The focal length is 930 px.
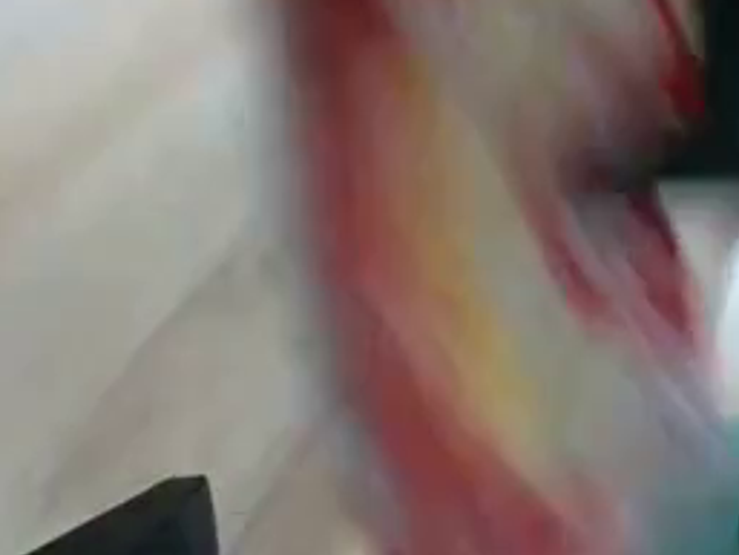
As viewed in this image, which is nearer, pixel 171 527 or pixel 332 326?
pixel 171 527

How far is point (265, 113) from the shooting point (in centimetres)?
28.0

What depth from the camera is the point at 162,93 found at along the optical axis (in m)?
0.254

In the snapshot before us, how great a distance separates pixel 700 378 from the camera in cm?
43.0

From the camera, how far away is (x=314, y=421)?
0.878 ft

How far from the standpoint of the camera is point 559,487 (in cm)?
34.2

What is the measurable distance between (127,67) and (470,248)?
0.135 metres

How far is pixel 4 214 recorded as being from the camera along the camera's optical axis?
0.699 ft

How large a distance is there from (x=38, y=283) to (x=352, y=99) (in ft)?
0.428

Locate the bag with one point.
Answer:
(467, 317)

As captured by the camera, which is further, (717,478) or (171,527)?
(717,478)

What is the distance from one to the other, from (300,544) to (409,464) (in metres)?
0.052

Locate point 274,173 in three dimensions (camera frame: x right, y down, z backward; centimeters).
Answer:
(-2.8, -3.0, -27.9)

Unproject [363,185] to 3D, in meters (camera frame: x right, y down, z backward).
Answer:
(-0.002, -0.029, -0.304)

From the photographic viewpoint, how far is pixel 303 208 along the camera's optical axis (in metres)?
0.284

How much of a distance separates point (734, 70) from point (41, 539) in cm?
17.7

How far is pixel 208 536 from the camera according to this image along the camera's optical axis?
107mm

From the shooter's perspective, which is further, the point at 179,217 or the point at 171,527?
the point at 179,217
